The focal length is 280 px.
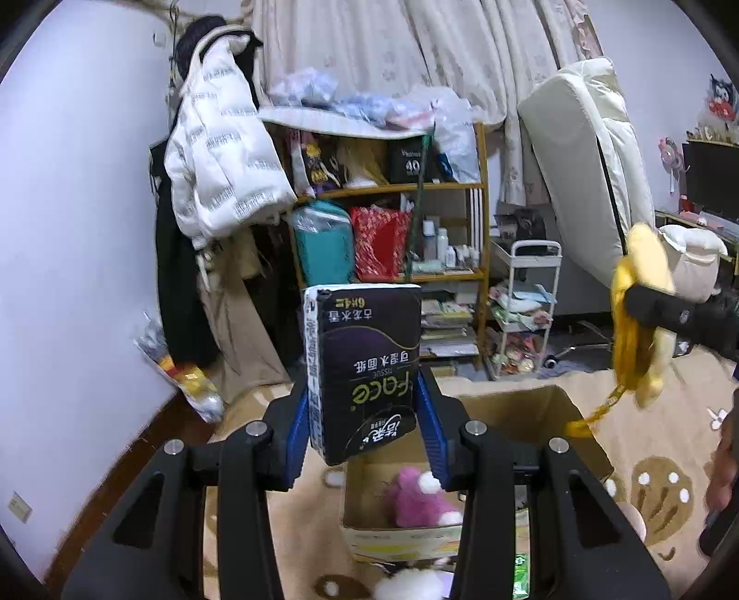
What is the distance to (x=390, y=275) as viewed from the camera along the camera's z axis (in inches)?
39.29

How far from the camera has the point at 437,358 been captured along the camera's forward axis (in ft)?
3.729

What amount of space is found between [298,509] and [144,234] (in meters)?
1.094

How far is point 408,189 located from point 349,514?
2.904 feet

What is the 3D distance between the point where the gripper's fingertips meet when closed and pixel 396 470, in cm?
25.8

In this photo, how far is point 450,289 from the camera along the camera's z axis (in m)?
1.073

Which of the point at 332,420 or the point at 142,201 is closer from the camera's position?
the point at 332,420

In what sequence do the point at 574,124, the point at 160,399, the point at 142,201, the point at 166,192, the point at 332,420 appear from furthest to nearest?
the point at 160,399, the point at 142,201, the point at 166,192, the point at 574,124, the point at 332,420

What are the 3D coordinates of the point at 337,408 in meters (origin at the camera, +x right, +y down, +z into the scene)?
(-0.009, 0.036, 0.090)

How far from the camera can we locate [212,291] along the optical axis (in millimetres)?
856

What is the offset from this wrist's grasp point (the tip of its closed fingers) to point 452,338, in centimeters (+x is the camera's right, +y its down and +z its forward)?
(35.2, 11.6, 97.8)

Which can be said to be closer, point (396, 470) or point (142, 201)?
point (396, 470)

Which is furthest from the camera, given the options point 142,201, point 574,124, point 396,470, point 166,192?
point 142,201

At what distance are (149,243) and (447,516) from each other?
3.994ft

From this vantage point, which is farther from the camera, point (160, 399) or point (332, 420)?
point (160, 399)

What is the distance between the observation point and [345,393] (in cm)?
9.1

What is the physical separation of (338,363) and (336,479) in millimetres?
300

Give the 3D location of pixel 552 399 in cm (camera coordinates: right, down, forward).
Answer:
(22.4, 11.7, 27.4)

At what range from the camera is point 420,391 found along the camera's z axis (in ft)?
0.337

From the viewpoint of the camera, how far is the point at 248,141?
61.9 centimetres

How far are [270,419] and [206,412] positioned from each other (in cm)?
115.5

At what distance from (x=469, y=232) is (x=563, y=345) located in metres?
0.725

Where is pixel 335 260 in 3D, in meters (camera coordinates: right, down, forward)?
(-0.101, -0.136, 0.934)

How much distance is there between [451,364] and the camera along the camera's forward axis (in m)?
1.133

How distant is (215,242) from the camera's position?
2.723ft

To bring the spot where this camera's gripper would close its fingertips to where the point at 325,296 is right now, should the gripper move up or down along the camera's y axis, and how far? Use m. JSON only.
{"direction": "up", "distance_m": 0.036}

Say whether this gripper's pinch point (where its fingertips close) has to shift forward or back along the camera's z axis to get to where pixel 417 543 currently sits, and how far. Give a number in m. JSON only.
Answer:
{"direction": "forward", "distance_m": 0.033}
